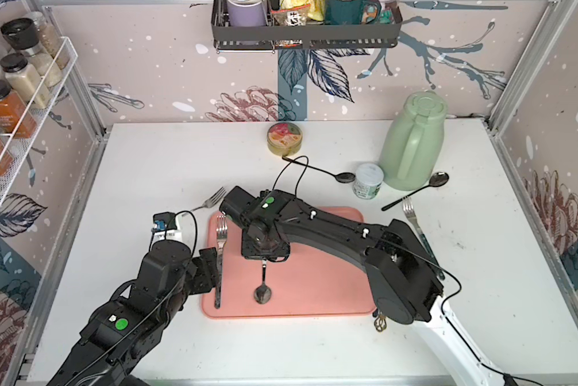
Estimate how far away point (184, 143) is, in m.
1.208
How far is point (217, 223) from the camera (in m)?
1.000
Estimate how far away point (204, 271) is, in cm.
69.1
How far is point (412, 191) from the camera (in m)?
1.078
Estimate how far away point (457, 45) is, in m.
1.117
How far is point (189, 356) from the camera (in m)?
0.829
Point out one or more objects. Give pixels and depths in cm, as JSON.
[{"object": "round gold tin", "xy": [284, 140], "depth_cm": 115.8}, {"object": "beige spice jar", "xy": [24, 81], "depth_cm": 77.4}]
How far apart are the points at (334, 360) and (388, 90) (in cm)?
74.9
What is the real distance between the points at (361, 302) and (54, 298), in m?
0.662
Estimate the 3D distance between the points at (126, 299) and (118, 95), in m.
0.757
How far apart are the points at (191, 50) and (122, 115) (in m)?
0.316
